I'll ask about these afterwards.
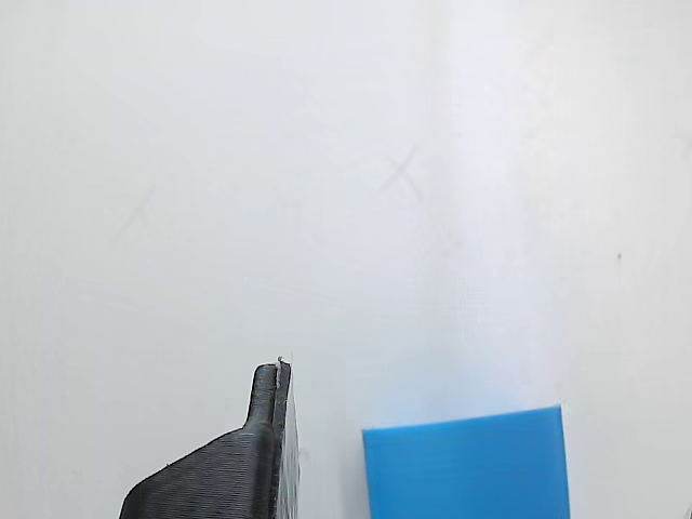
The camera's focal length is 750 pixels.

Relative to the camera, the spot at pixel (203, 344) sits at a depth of 23.6 centimeters.
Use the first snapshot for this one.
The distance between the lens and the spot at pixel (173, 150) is 25.3 centimeters.
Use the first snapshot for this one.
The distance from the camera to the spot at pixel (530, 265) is 24.3 centimeters.
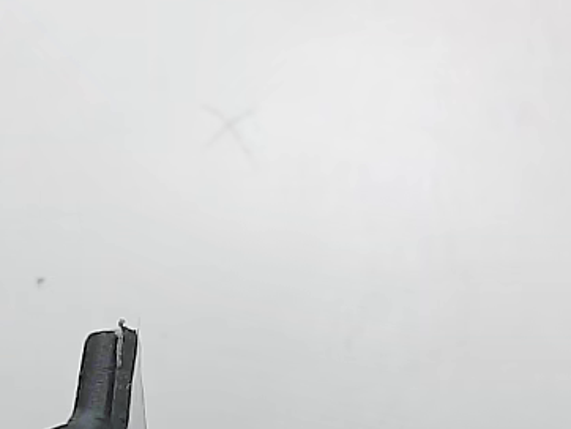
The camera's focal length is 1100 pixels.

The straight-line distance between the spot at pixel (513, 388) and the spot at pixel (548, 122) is 6.4 centimeters.
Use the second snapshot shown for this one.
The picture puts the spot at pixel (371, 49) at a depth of 24.5 centimeters.
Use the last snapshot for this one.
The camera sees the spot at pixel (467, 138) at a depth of 24.0 centimeters.
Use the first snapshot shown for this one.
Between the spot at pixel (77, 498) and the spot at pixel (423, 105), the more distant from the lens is the spot at pixel (423, 105).
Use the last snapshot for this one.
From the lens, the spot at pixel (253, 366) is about 21.5 centimeters away.
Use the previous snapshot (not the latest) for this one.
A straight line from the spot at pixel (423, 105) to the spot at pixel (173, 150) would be 8.9 centimeters long.
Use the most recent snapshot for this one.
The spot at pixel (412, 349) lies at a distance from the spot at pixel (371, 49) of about 6.9 centimeters.
